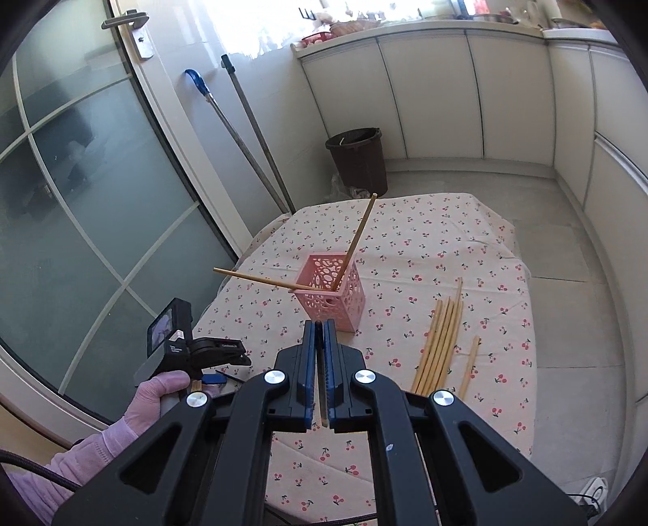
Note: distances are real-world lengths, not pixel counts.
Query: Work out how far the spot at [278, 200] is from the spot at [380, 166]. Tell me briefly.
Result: I get 54.5cm.
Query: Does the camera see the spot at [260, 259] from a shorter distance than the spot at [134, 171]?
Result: nope
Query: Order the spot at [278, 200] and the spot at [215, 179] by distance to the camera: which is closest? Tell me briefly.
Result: The spot at [215, 179] is nearer.
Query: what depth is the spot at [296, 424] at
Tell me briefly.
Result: Roughly 6.5cm from the viewpoint.
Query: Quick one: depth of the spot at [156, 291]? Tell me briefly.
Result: Looks like 43.6cm.
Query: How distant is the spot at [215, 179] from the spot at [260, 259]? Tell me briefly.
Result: It comes to 22.8cm.
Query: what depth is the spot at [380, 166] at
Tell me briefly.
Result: Close to 102.7cm.
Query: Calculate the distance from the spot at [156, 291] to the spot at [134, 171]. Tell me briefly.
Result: Approximately 25.3cm.
